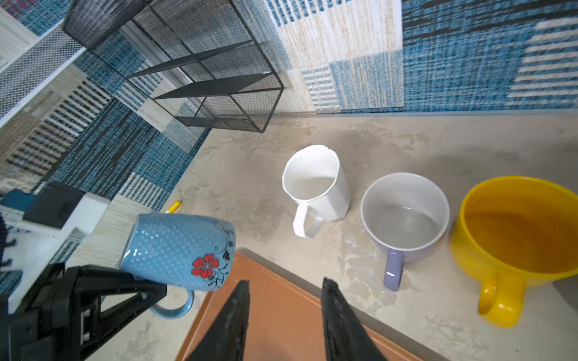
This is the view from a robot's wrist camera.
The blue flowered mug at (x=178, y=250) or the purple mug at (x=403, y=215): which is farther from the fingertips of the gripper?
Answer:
The purple mug.
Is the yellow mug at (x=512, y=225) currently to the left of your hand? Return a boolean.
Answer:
False
